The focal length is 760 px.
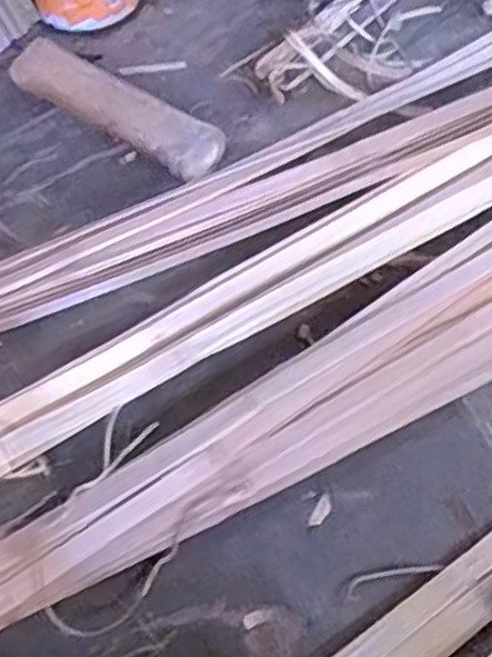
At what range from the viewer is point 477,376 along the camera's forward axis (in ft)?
2.272

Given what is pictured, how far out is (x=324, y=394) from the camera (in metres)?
0.670

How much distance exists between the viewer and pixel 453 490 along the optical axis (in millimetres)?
638

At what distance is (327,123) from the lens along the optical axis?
2.958 feet

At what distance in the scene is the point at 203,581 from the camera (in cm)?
61.3

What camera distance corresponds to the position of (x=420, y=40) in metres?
1.006

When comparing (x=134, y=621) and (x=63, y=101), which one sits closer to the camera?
(x=134, y=621)

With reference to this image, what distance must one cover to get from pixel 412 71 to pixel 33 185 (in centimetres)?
49.9

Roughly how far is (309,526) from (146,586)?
0.135 m

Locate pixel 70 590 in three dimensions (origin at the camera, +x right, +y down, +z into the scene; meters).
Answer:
(-0.133, 0.197, 0.607)

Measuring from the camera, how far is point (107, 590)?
0.612 meters

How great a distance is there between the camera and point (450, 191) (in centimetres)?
81.4

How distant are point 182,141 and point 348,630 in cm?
53.6

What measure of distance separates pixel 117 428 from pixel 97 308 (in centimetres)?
13.9

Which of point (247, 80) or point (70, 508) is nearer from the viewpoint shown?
point (70, 508)

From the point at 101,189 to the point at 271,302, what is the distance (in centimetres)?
28.3

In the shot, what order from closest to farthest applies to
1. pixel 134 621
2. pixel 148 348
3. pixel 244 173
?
pixel 134 621
pixel 148 348
pixel 244 173

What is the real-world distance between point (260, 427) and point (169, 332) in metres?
0.138

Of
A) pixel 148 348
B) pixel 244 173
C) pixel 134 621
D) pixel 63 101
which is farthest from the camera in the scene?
pixel 63 101

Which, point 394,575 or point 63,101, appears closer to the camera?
point 394,575

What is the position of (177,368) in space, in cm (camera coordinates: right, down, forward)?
(-6.3, 3.6, 71.4)

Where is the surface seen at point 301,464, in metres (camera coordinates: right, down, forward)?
(0.048, 0.113, 0.653)

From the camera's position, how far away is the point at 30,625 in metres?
0.598
